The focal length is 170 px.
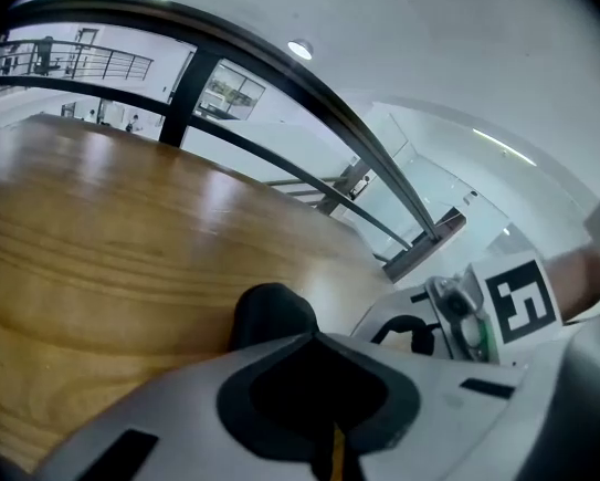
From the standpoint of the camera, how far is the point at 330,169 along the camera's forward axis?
2162 mm

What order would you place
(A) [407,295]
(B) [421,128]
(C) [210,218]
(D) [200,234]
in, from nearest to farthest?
1. (A) [407,295]
2. (D) [200,234]
3. (C) [210,218]
4. (B) [421,128]

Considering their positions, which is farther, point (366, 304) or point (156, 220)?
point (366, 304)

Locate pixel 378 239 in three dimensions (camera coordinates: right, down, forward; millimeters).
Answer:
(1637, -38, 3286)

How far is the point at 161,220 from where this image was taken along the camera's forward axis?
0.161 m

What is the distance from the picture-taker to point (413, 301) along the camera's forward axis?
0.385 ft

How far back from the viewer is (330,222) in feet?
1.593

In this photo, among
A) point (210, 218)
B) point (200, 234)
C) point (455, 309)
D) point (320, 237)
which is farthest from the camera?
point (320, 237)

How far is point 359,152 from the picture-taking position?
48.8cm

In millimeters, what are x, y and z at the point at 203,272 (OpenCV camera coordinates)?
(-97, 31, 153)

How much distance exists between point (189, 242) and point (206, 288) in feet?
0.191

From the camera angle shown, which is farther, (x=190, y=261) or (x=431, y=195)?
(x=431, y=195)

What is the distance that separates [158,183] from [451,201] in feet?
13.096

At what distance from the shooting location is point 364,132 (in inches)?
17.00

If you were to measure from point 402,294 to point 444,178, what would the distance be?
4.081 meters

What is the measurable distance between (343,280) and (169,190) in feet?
1.034

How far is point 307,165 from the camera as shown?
6.573 ft

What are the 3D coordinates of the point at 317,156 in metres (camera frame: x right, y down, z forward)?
(0.215, -1.057, 1.983)

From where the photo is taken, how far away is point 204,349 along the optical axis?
0.344 ft

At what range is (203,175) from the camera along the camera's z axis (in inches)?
10.71

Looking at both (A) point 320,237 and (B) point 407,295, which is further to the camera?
(A) point 320,237

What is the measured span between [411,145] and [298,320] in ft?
14.589

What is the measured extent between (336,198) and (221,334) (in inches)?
23.30
